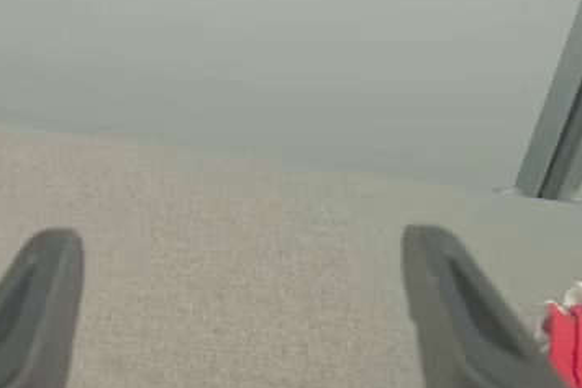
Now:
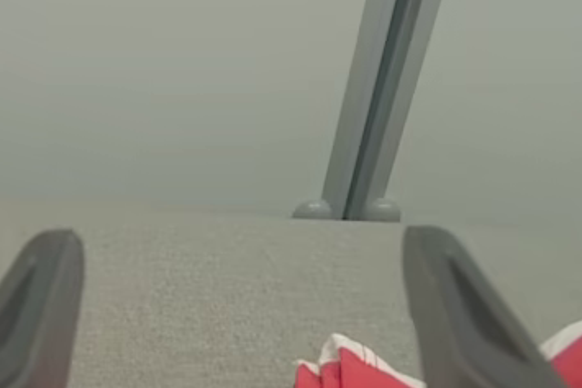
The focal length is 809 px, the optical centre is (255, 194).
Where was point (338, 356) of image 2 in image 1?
out of view
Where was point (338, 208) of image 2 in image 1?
[533, 197]
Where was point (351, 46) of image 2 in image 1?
[565, 38]
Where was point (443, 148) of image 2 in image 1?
out of view
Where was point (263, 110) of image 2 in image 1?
[470, 95]
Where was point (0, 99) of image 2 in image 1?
[229, 67]
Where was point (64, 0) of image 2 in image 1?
out of view
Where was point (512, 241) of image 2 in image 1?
out of view
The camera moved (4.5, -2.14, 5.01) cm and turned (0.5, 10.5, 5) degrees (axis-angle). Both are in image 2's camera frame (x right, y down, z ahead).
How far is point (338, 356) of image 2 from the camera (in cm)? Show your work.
Match in image 1: out of view, so can't triangulate
Depth by eye ≈ 28.1 cm
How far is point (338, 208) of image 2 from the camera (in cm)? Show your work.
Match in image 1: (533, 197)
Lens distortion: small
Corrected for the turn = (533, 197) rotated by (-0.5, -10.5, -5) degrees = (375, 187)
Shift in x = 375 − 338 = 37 px
Pixels from centre = 375 − 255 = 120 px
Depth = (focal length × move right − pixels from centre × move ahead) / shift = (809 × 4.5 − 120 × 5.01) / 37 = (3640.5 − 601.2) / 37 = 3039.3 / 37 = 82.1 cm
